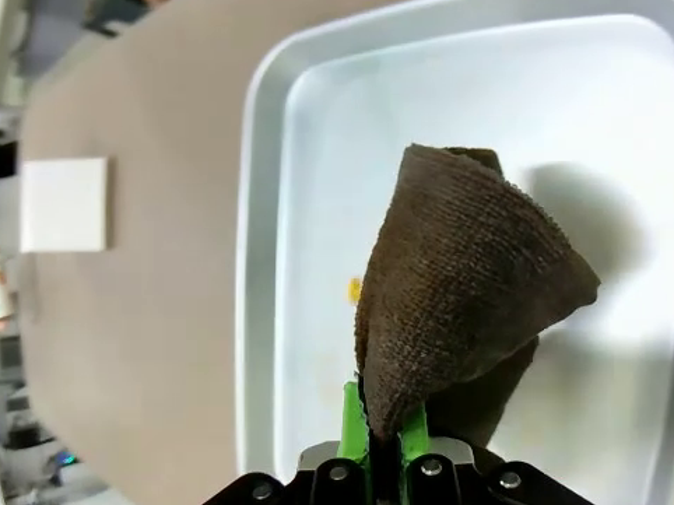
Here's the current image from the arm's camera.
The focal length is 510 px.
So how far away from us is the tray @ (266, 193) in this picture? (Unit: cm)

36.2

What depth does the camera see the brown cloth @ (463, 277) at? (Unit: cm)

12.0

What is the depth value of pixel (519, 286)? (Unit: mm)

122

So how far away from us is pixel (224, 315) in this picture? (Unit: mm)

420

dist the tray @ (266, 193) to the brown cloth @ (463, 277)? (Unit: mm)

259

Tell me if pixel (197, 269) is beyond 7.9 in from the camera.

Yes.

